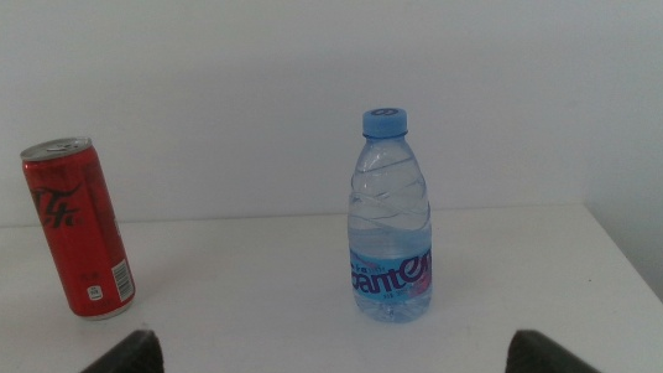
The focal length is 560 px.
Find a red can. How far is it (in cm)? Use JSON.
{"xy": [63, 174], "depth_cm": 42.4}
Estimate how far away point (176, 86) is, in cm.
61.4
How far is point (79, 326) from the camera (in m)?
0.484
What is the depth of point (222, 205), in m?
0.673
